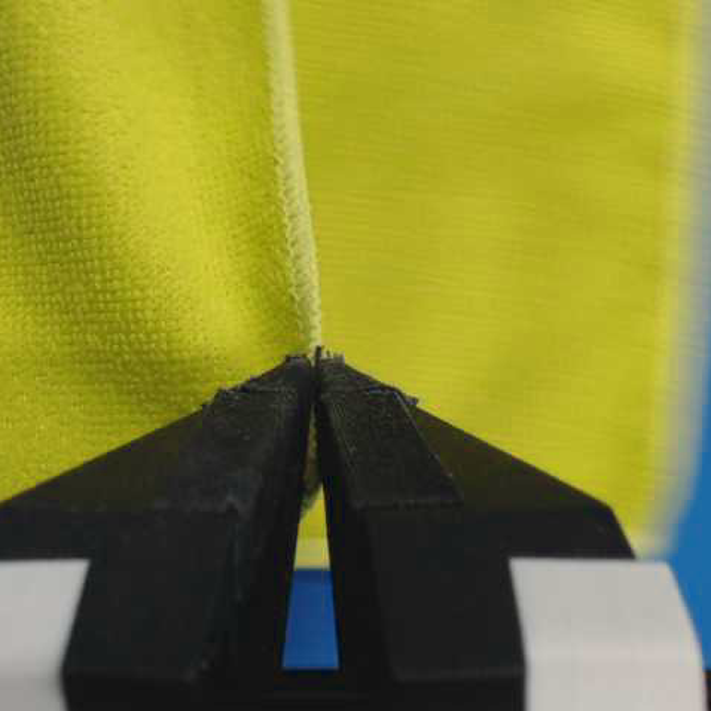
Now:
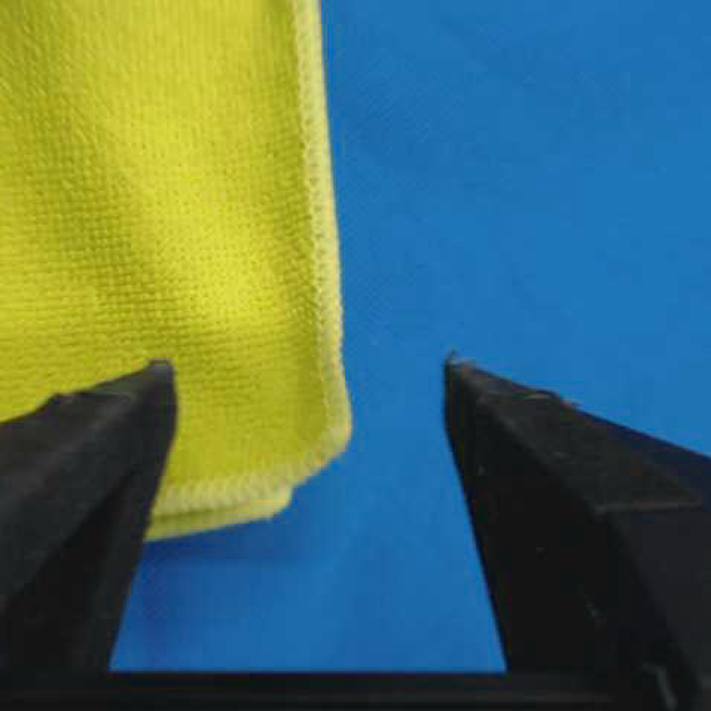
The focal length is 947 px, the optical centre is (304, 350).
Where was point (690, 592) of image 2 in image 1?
on the gripper
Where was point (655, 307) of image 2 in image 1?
out of view
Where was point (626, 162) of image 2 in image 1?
out of view
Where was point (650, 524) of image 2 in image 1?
on the gripper
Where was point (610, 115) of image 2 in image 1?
out of view
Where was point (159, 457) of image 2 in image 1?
on the gripper
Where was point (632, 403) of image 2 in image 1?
out of view
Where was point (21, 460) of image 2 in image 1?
on the gripper
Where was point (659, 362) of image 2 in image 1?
out of view
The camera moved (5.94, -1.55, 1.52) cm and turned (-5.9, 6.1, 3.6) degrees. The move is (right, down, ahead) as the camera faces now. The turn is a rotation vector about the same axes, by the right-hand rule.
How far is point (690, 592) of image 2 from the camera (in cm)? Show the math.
Same point in image 1: it moves with the camera, so can't triangulate
Estimated depth ≈ 8.7 cm
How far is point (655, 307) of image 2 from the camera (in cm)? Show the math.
Same point in image 1: out of view, so can't triangulate
Estimated depth ≈ 20.5 cm
